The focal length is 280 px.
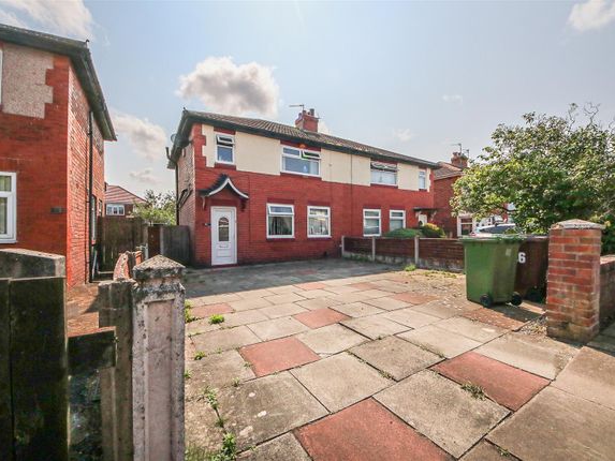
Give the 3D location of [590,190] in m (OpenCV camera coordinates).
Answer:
(5.53, -0.79, 5.41)

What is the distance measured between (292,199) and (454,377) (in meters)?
10.2

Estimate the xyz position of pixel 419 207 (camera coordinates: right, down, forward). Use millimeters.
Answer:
(6668, -1383, 16692)

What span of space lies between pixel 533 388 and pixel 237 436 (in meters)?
2.42

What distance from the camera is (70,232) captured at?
6096mm

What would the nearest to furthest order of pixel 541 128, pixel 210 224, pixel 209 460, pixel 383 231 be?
1. pixel 209 460
2. pixel 541 128
3. pixel 210 224
4. pixel 383 231

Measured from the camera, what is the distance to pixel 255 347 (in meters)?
3.27

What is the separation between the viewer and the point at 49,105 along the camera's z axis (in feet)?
19.0

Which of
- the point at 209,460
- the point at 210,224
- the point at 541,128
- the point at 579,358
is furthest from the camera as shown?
the point at 210,224

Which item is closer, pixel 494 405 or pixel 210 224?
pixel 494 405

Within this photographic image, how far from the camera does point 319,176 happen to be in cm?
1310

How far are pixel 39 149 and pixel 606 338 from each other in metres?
9.71

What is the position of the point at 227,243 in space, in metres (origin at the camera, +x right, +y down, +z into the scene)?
(-3.04, 0.50, 10.62)

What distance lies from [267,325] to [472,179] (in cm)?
729

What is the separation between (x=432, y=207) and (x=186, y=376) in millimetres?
17556

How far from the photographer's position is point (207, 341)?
349 centimetres

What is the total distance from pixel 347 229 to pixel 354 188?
222 centimetres

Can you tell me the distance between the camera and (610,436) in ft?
5.90

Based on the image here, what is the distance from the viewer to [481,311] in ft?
14.6

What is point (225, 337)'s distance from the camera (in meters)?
3.62

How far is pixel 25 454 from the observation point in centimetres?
99

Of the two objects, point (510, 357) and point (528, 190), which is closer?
point (510, 357)

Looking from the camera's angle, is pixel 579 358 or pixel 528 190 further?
pixel 528 190
